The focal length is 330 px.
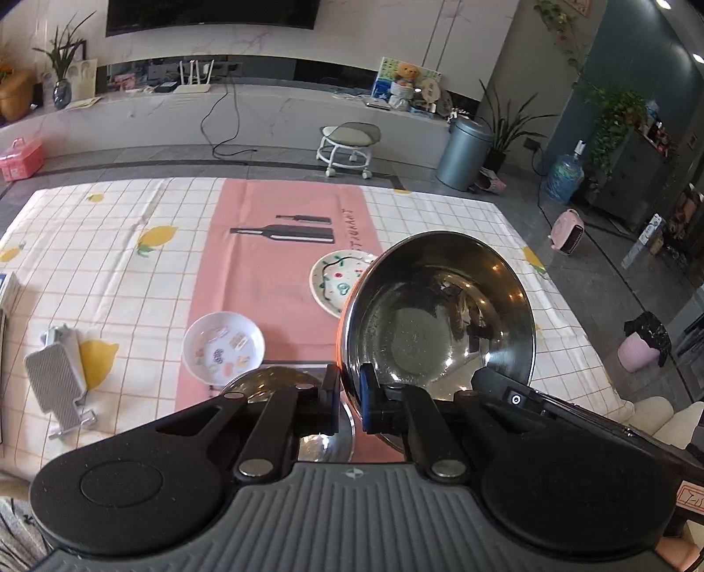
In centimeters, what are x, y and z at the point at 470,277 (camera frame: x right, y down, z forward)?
(7.2, -1.0, 19.3)

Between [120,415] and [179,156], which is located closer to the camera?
[120,415]

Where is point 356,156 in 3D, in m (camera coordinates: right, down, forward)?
(0.015, -0.689, 1.560)

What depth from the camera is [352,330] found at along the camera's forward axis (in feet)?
0.499

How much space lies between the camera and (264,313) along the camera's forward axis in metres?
0.424

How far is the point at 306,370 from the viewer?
382 millimetres

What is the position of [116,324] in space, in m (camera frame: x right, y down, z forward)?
(-0.311, 0.041, 0.349)

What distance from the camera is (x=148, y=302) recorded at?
387 mm

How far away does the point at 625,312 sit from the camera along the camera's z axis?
1456 mm

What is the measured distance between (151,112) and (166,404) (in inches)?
68.94

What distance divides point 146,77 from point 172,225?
1.719 m

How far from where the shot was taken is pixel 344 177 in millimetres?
1581

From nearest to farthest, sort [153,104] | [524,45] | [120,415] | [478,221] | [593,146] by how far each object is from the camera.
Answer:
[120,415] < [478,221] < [153,104] < [524,45] < [593,146]

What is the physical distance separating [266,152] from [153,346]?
154.1cm

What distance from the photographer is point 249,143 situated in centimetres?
162.5

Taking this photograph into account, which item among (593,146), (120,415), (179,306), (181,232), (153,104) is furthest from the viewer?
(593,146)

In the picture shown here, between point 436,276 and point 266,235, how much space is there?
1.304 ft

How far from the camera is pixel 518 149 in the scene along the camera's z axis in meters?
2.186

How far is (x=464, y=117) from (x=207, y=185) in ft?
5.611

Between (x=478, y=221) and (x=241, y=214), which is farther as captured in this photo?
(x=478, y=221)

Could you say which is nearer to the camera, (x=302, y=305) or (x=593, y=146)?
(x=302, y=305)

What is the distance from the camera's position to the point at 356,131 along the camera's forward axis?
56.15 inches

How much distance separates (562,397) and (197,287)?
1.922 ft
